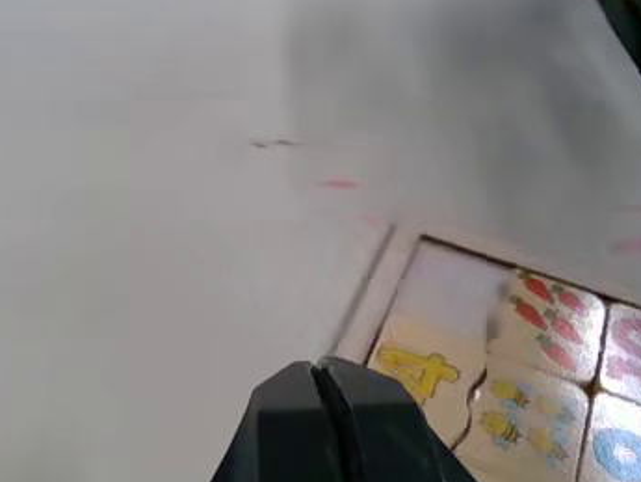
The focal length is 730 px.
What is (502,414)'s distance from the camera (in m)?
0.197

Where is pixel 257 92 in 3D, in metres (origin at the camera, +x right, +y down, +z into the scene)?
(-0.027, -0.061, 0.309)

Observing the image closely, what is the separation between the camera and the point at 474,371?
20.8cm

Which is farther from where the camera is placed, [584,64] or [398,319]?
[584,64]

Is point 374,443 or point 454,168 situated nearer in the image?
point 374,443

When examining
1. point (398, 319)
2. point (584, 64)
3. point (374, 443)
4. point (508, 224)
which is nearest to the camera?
point (374, 443)

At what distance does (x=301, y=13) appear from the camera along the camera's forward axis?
36.8cm

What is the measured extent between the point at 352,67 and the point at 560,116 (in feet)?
0.295

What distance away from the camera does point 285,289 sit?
8.87 inches

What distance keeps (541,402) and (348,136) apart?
132 mm

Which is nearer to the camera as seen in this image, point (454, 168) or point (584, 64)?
point (454, 168)

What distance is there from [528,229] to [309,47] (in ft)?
0.458

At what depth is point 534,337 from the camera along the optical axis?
22.2cm

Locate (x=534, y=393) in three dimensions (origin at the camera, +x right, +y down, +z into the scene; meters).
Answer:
(0.058, 0.042, 0.205)

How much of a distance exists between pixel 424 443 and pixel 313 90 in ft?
0.839

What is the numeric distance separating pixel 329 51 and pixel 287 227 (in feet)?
0.413

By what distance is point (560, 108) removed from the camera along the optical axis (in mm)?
327

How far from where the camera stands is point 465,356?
212 millimetres

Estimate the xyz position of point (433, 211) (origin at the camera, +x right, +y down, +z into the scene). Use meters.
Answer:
(0.039, -0.010, 0.264)

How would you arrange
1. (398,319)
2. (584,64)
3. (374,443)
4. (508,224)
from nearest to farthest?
(374,443), (398,319), (508,224), (584,64)

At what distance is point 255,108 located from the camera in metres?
0.300

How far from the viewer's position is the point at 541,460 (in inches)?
7.40

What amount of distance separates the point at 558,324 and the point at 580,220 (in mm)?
58
